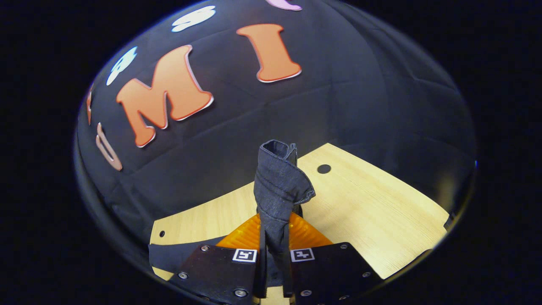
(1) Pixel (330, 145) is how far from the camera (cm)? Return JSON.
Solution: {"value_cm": 61.6}
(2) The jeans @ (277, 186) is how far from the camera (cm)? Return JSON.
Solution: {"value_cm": 12.4}
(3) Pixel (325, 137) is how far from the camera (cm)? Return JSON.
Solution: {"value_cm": 57.9}
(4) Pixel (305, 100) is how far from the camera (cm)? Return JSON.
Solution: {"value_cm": 44.4}
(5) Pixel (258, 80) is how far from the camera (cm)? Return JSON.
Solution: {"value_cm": 35.5}
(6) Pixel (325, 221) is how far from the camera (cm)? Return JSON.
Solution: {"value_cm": 29.8}
